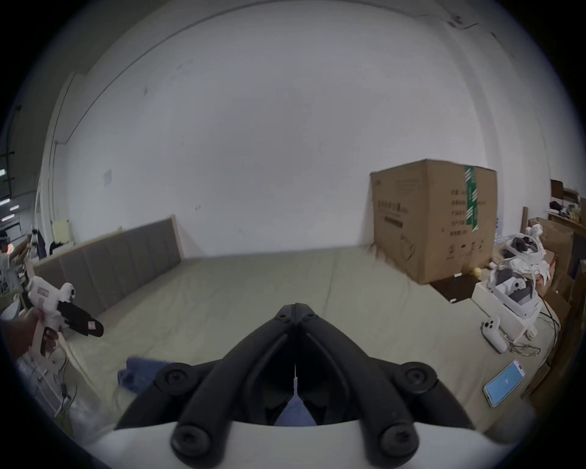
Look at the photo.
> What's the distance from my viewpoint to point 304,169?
around 108.9 centimeters
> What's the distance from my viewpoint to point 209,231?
around 123.1 centimeters
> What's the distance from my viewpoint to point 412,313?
around 43.2 centimeters
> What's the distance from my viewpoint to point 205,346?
around 39.8 centimeters
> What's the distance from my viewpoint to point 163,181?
around 115.8 centimeters
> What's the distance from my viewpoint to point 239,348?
around 6.4 centimeters
